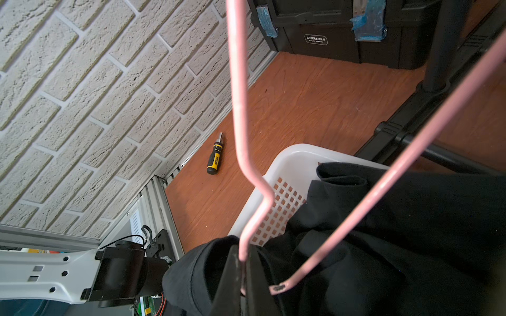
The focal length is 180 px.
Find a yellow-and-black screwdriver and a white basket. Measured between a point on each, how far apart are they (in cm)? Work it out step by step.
Yellow-and-black screwdriver: pixel (213, 165), depth: about 44.6 cm
White basket: pixel (290, 173), depth: about 25.4 cm
Difference across the image: about 14.3 cm
Depth difference = 44.6 - 25.4 = 19.2 cm
Straight-line distance = sqrt(difference across the image^2 + depth difference^2) = sqrt(14.3^2 + 19.2^2) = 23.9 cm
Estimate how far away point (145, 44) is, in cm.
44.3
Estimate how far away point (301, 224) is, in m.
0.248
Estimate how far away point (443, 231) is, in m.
0.144
